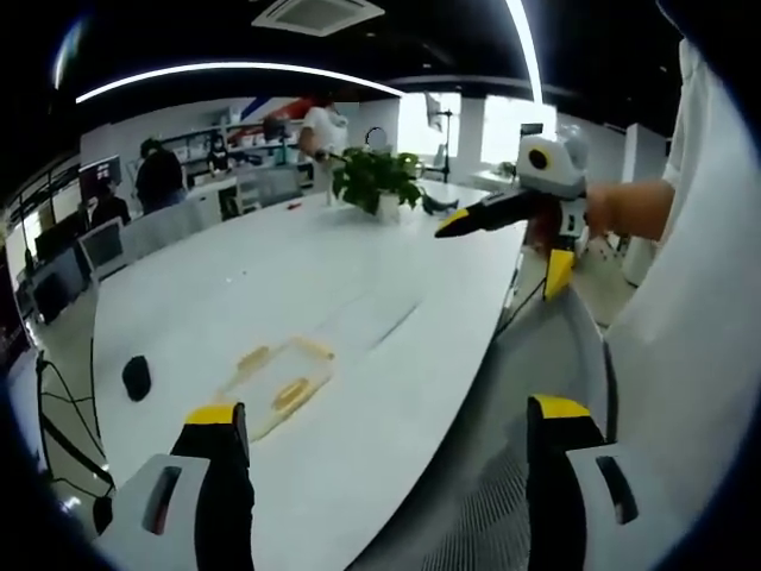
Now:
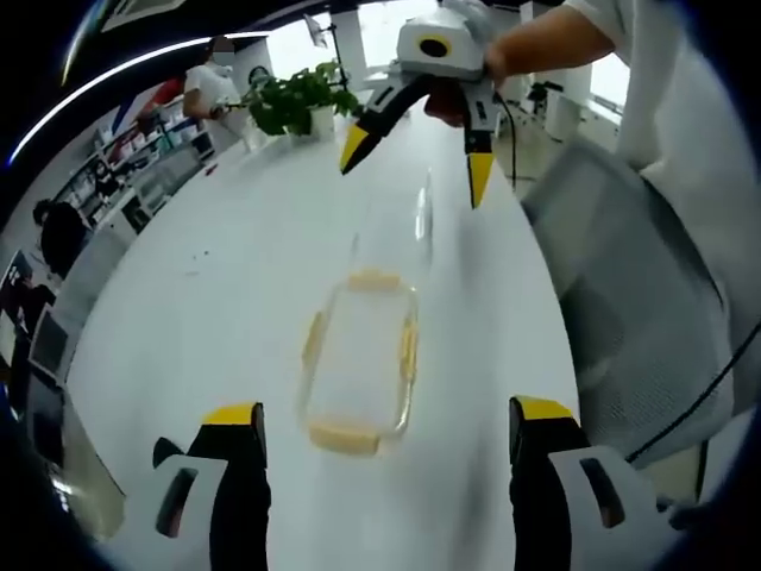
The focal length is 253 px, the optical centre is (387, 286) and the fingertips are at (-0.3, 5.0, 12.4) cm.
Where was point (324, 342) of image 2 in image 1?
[261, 368]
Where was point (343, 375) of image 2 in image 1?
[252, 389]
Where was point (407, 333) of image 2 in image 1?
[298, 385]
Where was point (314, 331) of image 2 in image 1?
[255, 356]
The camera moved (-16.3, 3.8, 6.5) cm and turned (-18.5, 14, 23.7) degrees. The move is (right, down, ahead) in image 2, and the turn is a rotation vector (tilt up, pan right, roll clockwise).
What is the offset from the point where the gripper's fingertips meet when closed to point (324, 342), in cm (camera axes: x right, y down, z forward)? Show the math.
In image 1: (261, 368)
Lens distortion: too large to triangulate
Depth ≈ 27.0 cm
Right of the camera ≈ -7.0 cm
Down from the camera ≈ 6.1 cm
Offset = (right, down, depth) − fingertips = (-7.0, 6.1, 27.0) − (-0.3, 5.0, 12.4) = (-6.7, 1.1, 14.6) cm
Would the fingertips close on that exact spot? no
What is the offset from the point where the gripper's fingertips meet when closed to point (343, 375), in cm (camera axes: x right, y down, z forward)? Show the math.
In image 1: (252, 389)
Lens distortion: too large to triangulate
Depth ≈ 24.4 cm
Right of the camera ≈ -4.5 cm
Down from the camera ≈ 9.0 cm
Offset = (right, down, depth) − fingertips = (-4.5, 9.0, 24.4) − (-0.3, 5.0, 12.4) = (-4.2, 4.0, 12.0) cm
Would the fingertips close on that exact spot? no
